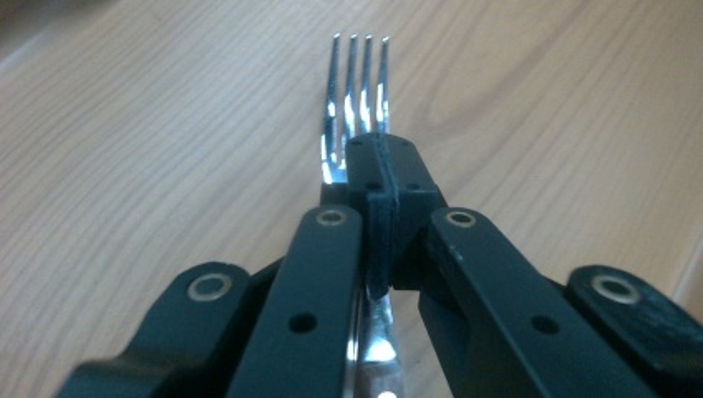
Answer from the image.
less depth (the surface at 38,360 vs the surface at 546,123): The surface at 38,360.
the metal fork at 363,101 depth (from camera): 13.1 centimetres.
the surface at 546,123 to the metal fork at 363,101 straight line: 7.9 centimetres.
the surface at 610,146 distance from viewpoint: 15.8 centimetres.
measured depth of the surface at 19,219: 10.2 centimetres.
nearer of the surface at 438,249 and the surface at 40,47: The surface at 438,249.
